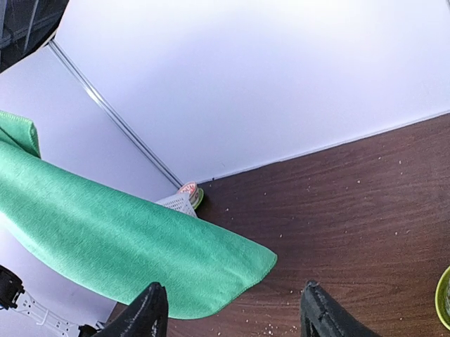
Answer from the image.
If you want to line up with the green towel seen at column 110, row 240, is it a left or a right move?
Answer:
Left
Project the fingertip-to-green towel vector onto the approach axis: how long is it?
Answer:
4.2 cm
